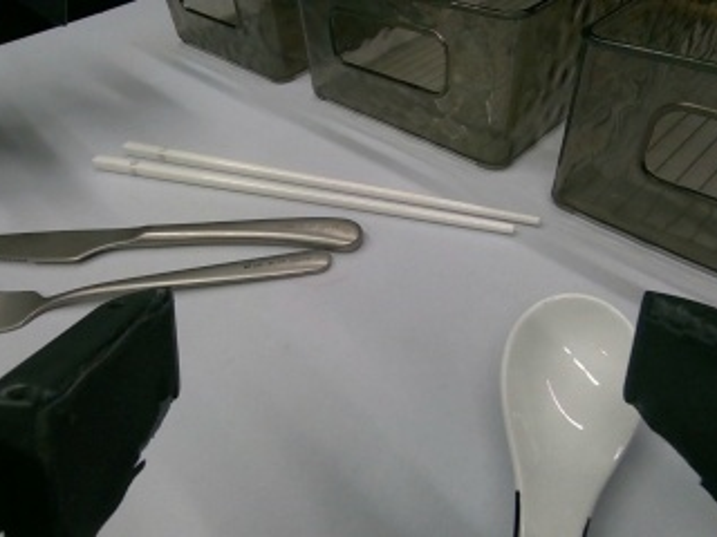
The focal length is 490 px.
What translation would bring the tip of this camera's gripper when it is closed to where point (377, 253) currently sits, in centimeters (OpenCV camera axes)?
(0.1, -1.3, 10.5)

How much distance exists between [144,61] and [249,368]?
33.5cm

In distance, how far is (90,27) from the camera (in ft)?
1.577

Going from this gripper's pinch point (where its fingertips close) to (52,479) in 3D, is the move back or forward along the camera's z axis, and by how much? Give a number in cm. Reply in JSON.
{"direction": "back", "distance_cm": 5.9}

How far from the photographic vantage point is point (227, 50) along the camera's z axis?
14.54 inches

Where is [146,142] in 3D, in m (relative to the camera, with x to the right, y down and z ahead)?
(-0.136, -0.081, 0.309)

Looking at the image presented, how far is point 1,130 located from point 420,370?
35.3 centimetres

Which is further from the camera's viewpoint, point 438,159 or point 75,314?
point 438,159

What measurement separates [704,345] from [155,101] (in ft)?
1.192

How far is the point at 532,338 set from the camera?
16.1 cm

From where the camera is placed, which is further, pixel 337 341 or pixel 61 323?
pixel 61 323

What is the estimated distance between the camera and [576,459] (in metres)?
0.137

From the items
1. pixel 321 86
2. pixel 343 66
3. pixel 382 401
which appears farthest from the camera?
pixel 321 86

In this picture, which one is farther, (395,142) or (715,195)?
(395,142)

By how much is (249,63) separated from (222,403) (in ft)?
0.898

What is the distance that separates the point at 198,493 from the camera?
152 mm

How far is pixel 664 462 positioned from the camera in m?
0.143

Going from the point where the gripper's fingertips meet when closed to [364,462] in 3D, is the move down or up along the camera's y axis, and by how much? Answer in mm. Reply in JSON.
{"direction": "down", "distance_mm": 55}

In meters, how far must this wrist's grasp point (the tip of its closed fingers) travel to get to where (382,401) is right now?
0.067

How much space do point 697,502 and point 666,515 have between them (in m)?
0.010

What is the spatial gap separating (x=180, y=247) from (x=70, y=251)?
5.4 centimetres

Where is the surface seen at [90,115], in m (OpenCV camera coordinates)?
(-0.192, -0.110, 0.344)

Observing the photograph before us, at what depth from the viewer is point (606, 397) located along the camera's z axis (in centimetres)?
14.6

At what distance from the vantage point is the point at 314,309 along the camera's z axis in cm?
19.8

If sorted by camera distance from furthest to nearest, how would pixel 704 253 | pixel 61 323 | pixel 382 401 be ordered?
pixel 61 323
pixel 704 253
pixel 382 401

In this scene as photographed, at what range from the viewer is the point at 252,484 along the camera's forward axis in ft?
0.498

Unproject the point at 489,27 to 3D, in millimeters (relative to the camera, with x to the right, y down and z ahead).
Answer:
(55, -101, 204)
